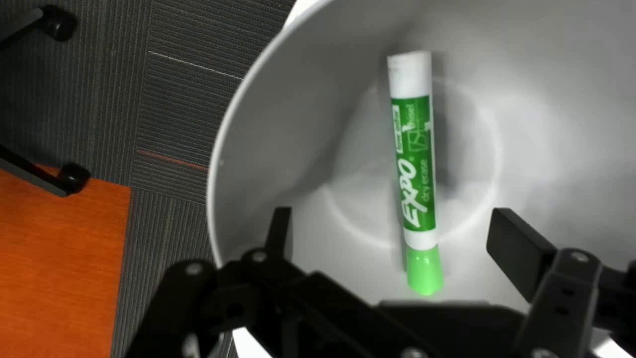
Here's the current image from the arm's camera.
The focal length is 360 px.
The printed label is approximately 0.6 inches in width.
The printed label is at a depth of 6.4 inches.
The physical length of the printed label comes to roughly 2.5 inches.
The depth of the green marker is 6.6 inches.
Relative to the camera, the bowl sits at a depth of 6.1 inches.
